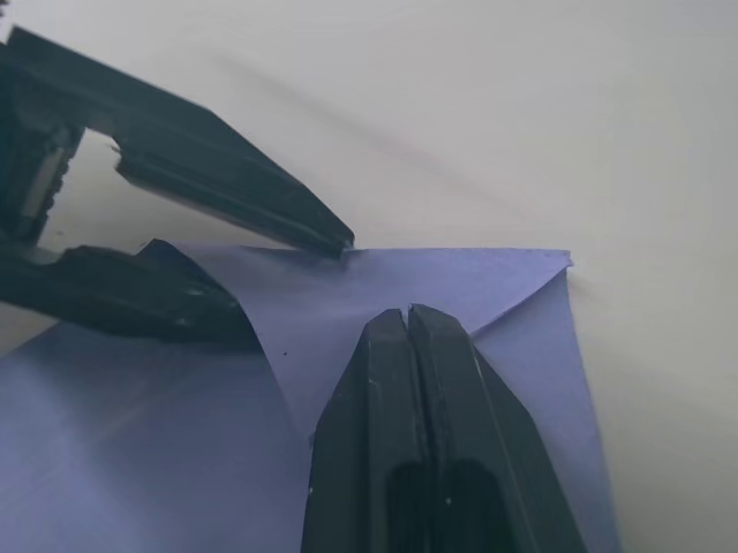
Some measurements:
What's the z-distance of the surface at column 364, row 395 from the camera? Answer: 6.6 cm
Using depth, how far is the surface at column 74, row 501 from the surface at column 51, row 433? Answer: 1.7 cm
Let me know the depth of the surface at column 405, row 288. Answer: 10.8 cm
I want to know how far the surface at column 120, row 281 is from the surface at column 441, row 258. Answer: 7.4 cm
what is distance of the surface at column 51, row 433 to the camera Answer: 9.6 cm
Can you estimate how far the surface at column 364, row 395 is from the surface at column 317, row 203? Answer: 5.6 cm
